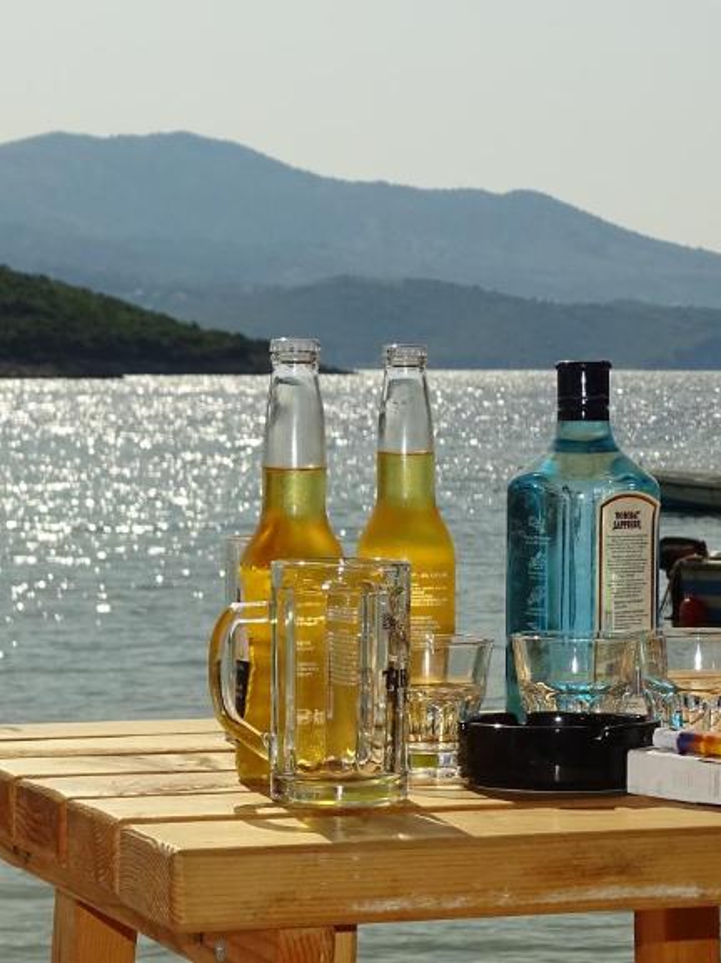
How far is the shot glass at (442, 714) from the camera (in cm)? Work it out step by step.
Edge pixels: (452, 635), (443, 784)
Real size ~ 16.3 cm
Size in pixels = sqrt((452 - 443)**2 + (784 - 635)**2) = 149 px
Focal length ~ 2410 px
Distance from the camera = focal length * real size / size in pixels = 2410 * 16.3 / 149 = 263.6 cm
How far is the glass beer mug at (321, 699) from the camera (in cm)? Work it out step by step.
Edge pixels: (308, 560), (308, 807)
Real size ~ 24.2 cm
Size in pixels = 807 - 560 = 247 px
Distance from the camera = focal length * real size / size in pixels = 2410 * 24.2 / 247 = 236.1 cm
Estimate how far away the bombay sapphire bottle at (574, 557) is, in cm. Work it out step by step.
Edge pixels: (603, 361), (515, 712)
Real size ~ 40.6 cm
Size in pixels = sqrt((603 - 515)**2 + (712 - 361)**2) = 362 px
Distance from the camera = focal length * real size / size in pixels = 2410 * 40.6 / 362 = 270.3 cm
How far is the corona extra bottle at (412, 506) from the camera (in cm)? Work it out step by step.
Edge pixels: (387, 345), (414, 635)
Real size ~ 33.0 cm
Size in pixels = sqrt((414 - 387)**2 + (635 - 345)**2) = 291 px
Distance from the camera = focal length * real size / size in pixels = 2410 * 33.0 / 291 = 273.3 cm
